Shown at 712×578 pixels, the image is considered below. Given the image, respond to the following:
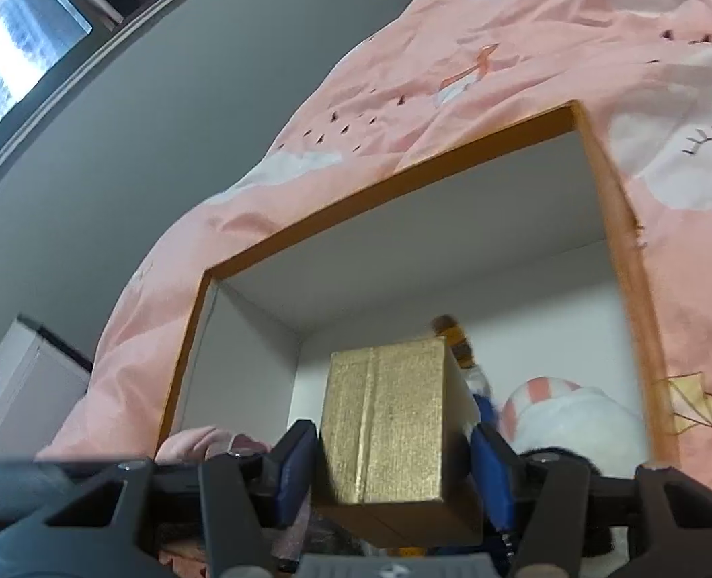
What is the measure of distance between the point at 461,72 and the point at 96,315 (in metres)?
1.246

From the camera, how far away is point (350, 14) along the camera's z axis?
1.816 meters

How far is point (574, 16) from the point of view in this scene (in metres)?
0.504

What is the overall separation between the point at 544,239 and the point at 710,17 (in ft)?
1.055

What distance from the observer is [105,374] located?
15.94 inches

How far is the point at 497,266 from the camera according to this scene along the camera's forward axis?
1.128 feet

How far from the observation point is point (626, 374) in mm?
248

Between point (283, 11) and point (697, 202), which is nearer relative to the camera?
point (697, 202)

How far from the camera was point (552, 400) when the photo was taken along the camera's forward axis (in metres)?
0.207

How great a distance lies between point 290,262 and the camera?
369mm

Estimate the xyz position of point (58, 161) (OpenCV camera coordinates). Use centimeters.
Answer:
(-86.8, -37.6, 124.8)

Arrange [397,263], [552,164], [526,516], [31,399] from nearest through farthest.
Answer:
[526,516], [552,164], [397,263], [31,399]

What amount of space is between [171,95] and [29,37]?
88.8 cm

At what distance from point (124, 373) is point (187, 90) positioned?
4.402 ft

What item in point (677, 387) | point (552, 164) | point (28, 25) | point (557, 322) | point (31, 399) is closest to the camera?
point (677, 387)

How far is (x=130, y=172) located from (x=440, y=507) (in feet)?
4.966

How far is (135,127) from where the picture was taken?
54.35 inches

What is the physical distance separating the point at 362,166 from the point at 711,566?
48.3 cm

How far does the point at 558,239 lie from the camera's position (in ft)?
1.015

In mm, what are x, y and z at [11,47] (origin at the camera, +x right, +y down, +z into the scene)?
(-1443, -1008, 1541)

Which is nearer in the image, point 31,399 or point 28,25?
point 31,399

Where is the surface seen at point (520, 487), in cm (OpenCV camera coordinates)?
(3.1, 3.8, 8.8)

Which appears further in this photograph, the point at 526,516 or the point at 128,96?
the point at 128,96
